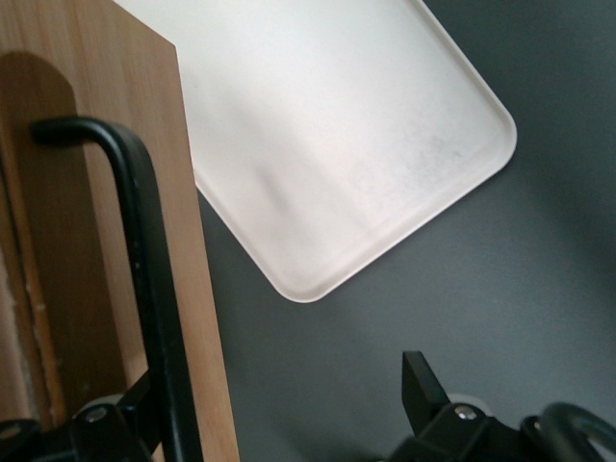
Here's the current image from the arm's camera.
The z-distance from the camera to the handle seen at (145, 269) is 107 mm.
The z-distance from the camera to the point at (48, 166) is 120 mm.
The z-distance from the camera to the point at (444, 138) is 338 mm.
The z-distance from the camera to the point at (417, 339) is 372 mm.
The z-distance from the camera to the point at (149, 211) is 111 mm.
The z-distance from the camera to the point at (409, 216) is 355 mm.
